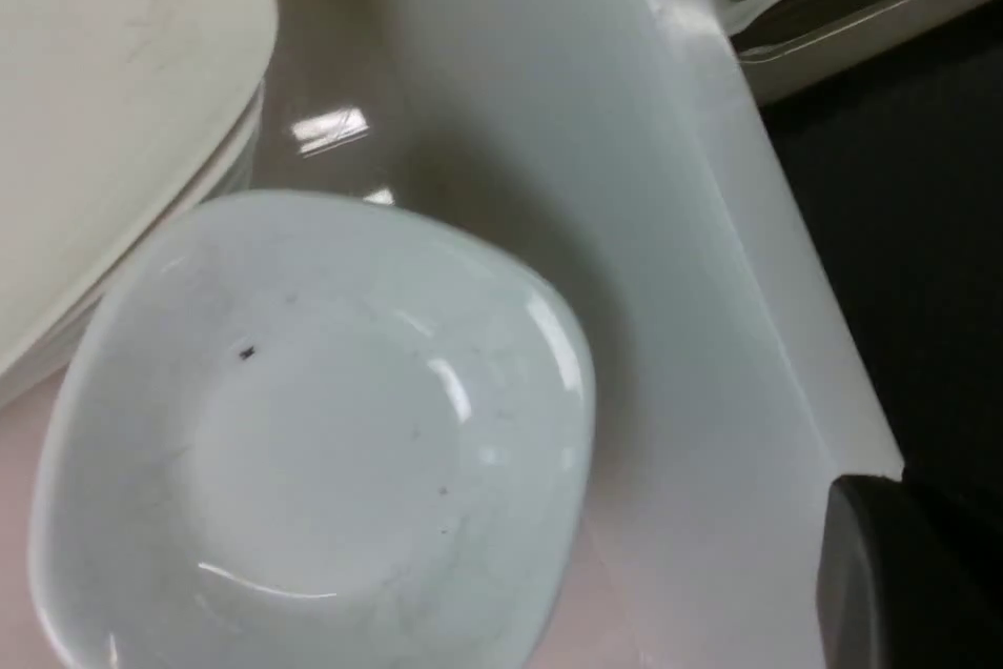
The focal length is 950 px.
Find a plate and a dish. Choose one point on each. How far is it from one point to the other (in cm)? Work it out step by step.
Plate: pixel (73, 28), depth: about 24.8 cm
Dish: pixel (315, 462), depth: about 25.1 cm
Difference in the image plane: about 12.9 cm
Depth difference = 25.1 - 24.8 = 0.3 cm
Total distance = sqrt(difference in the image plane^2 + depth difference^2) = sqrt(12.9^2 + 0.3^2) = 12.9 cm
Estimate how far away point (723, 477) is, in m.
0.253
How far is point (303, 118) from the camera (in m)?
0.321
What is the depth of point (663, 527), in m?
0.295
